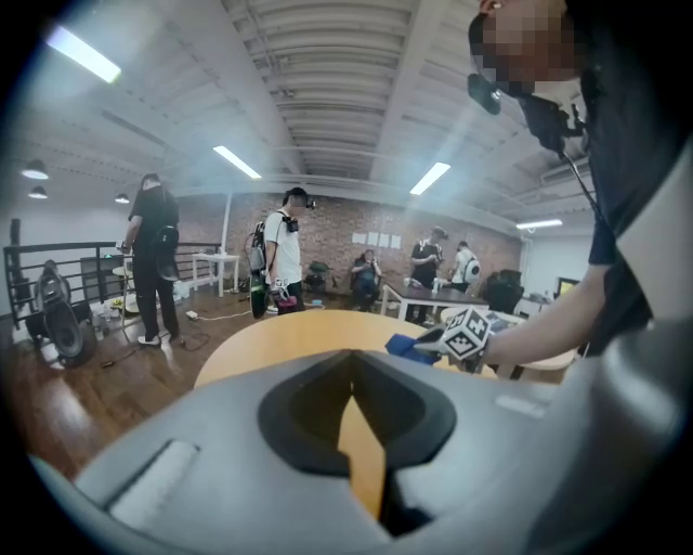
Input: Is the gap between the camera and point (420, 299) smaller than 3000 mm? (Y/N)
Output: Y.
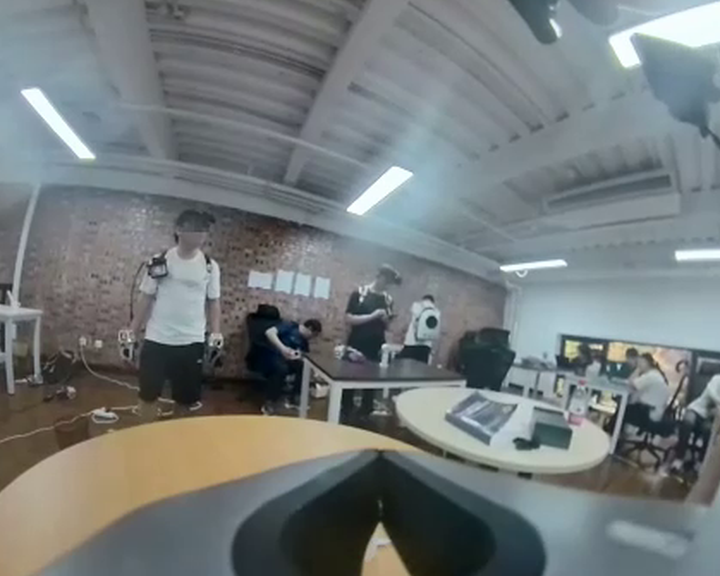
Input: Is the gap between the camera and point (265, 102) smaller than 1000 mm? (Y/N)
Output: N.
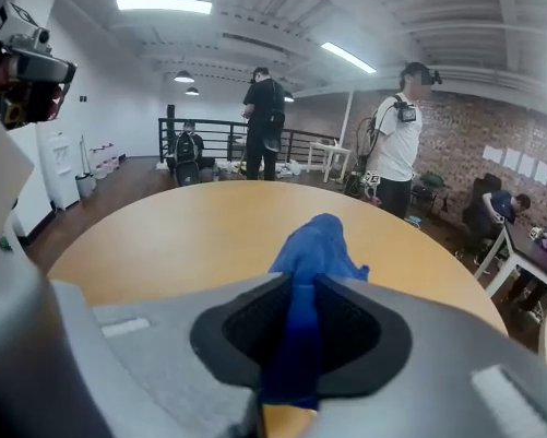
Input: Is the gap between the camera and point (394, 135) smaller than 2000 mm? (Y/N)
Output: Y.
